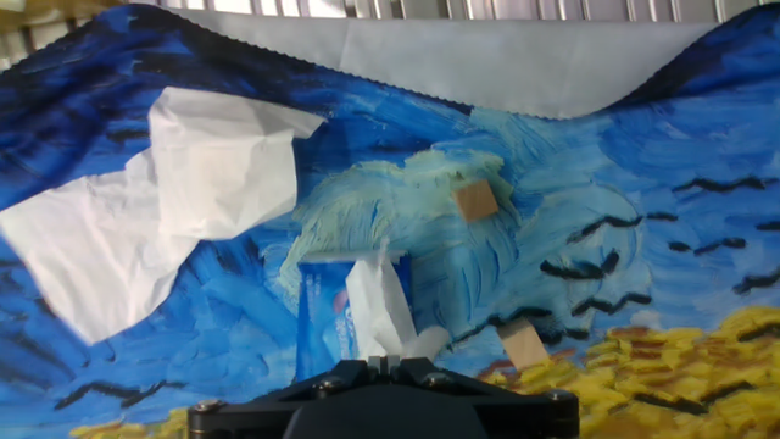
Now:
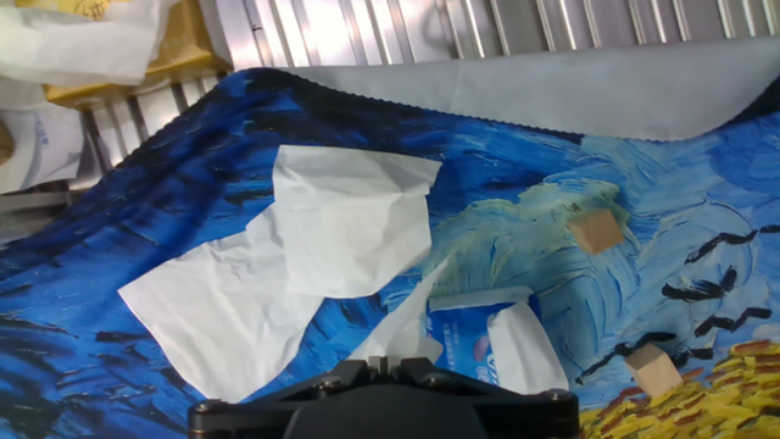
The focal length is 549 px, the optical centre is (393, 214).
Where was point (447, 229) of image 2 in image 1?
[330, 188]
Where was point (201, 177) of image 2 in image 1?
[87, 113]
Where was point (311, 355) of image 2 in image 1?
[184, 299]
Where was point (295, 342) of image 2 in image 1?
[166, 283]
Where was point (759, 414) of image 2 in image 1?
[632, 399]
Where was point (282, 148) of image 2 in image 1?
[166, 89]
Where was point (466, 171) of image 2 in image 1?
[354, 131]
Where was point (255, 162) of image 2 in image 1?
[140, 102]
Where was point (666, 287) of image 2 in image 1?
[544, 263]
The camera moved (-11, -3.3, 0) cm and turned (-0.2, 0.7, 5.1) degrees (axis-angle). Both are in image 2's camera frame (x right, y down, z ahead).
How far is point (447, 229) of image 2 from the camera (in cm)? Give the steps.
Same point in image 1: (330, 188)
Lens distortion: small
With the camera's turn undone = (330, 188) rotated by (0.2, -0.7, -5.1) degrees = (321, 192)
Disparity in x = 321 - 447 = -126 px
Pixels from centre = 321 - 393 = -72 px
Depth = (focal length × move right - pixels from centre × move ahead) / disparity = (549 × (-11) - (-72) × 0) / (-126) = (-6039 - 0) / (-126) = -6039 / (-126) = 47.9 cm
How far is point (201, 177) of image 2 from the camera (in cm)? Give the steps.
Same point in image 1: (87, 113)
Lens distortion: small
With the camera's turn undone = (87, 113) rotated by (0.2, -0.7, -5.1) degrees = (70, 138)
Disparity in x = 70 - 201 = -131 px
Pixels from centre = 70 - 393 = -323 px
Depth = (focal length × move right - pixels from centre × move ahead) / disparity = (549 × (-11) - (-323) × 0) / (-131) = (-6039 - 0) / (-131) = -6039 / (-131) = 46.1 cm
